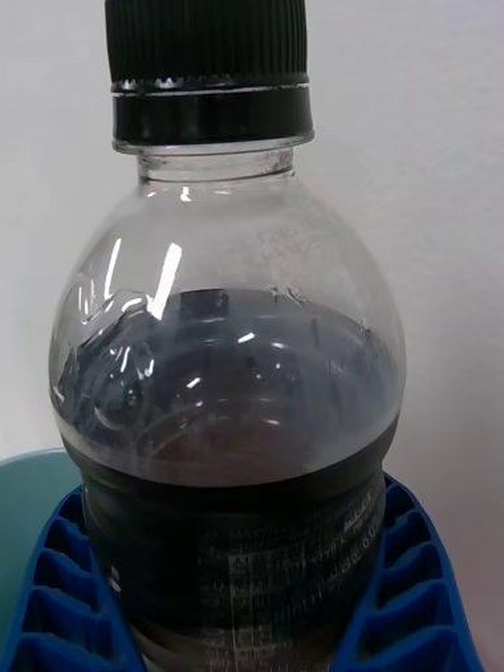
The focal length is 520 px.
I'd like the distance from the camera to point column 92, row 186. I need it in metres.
0.294 m
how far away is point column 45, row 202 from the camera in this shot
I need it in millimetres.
332 mm
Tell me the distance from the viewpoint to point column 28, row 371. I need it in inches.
18.6 in
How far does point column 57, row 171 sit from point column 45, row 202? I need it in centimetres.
3.1 cm
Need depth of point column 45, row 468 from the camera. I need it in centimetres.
35.0 cm
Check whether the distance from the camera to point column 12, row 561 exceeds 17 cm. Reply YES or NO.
YES
